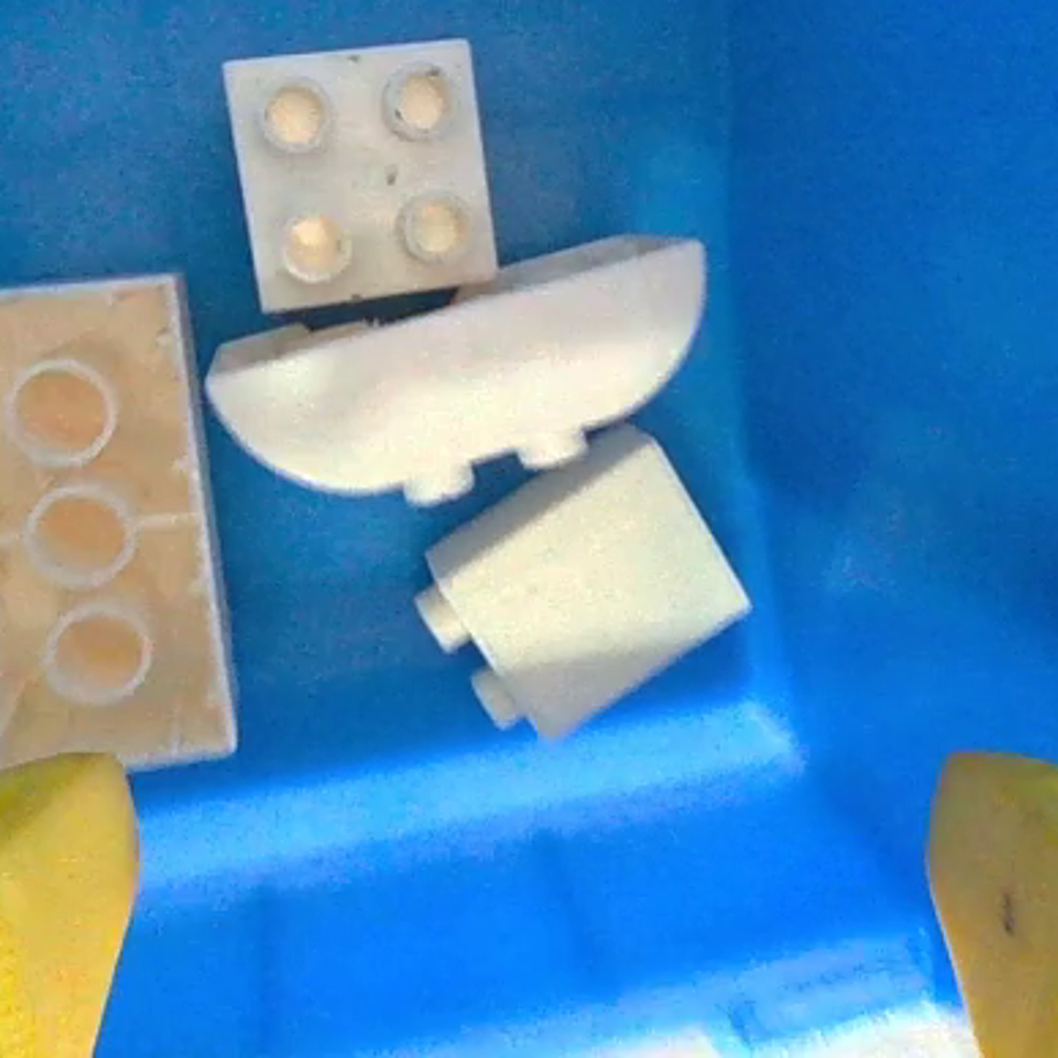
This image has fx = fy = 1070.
Input: On a centred gripper, which side is a bumper pad against the small white square brick at pixel <358, 143> least needed, right or left?
(A) left (B) right
Output: (B)
Input: For someone standing behind the camera and looking the same way, is the blue bin at pixel <1007, 55> to their left or right?
(A) left (B) right
Output: (B)
